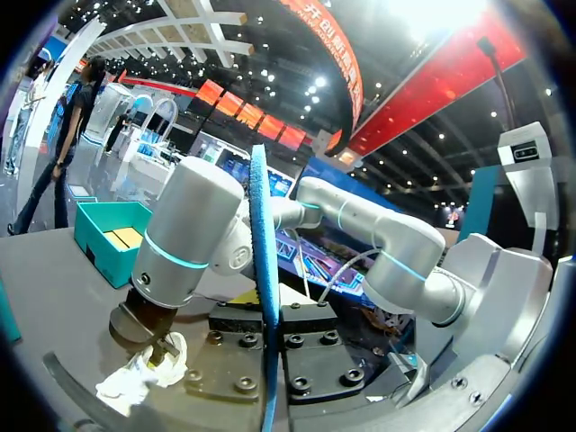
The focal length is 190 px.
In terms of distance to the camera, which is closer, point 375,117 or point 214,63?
point 375,117

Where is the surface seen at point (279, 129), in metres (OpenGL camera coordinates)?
(-0.021, 2.935, -6.133)

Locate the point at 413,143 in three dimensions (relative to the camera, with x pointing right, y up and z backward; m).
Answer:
(4.111, 2.179, -4.521)

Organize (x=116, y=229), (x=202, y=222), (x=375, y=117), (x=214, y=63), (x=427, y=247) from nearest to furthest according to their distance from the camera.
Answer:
(x=202, y=222) → (x=427, y=247) → (x=116, y=229) → (x=375, y=117) → (x=214, y=63)

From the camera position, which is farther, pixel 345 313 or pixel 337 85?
pixel 337 85

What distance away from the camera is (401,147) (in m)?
5.043

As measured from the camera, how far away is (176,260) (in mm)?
188

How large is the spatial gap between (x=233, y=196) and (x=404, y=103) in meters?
4.943

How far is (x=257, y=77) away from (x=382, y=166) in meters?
5.520

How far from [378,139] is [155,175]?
251.27 inches

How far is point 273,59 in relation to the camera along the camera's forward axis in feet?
13.246

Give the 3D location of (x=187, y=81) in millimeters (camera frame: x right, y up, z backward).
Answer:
(-3574, 5144, -5410)

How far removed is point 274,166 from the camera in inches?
245.73

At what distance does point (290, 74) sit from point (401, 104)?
3.126 metres

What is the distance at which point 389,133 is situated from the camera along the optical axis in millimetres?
4415

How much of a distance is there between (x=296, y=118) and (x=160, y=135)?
182.36 inches

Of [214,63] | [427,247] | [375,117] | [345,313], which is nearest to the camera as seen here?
[427,247]

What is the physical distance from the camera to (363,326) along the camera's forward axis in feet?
8.462

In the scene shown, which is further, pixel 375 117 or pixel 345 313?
pixel 375 117

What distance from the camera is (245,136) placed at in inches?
235.62

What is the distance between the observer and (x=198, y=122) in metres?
5.548

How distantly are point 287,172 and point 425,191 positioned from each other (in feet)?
17.850

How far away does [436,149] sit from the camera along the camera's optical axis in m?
3.991
